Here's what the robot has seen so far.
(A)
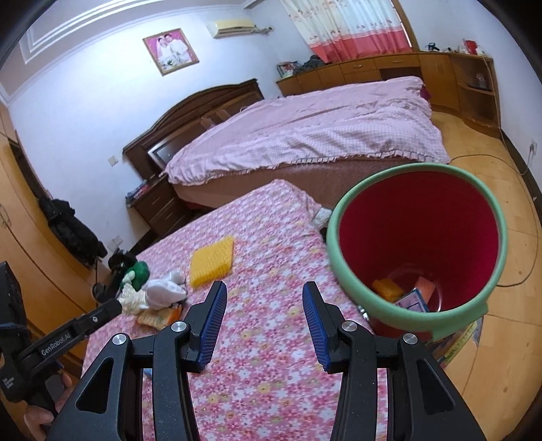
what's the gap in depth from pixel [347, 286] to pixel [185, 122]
approx. 1790 millimeters

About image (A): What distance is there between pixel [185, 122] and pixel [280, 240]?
approx. 2279 millimeters

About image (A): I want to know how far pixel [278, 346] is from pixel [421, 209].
approx. 308 millimeters

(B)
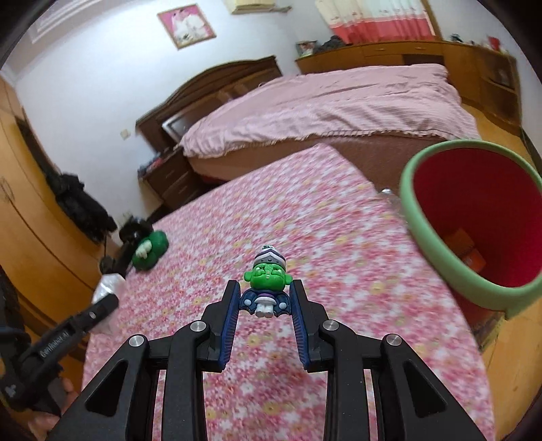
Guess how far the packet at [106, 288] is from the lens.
approx. 166 millimeters

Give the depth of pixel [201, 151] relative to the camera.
approx. 1411 millimeters

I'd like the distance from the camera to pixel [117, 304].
approx. 162 millimeters

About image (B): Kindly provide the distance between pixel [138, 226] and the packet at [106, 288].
approx. 263 millimeters

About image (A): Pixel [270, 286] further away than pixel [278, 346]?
yes

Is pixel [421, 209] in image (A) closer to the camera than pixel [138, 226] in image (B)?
yes

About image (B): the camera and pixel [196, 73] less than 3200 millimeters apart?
yes

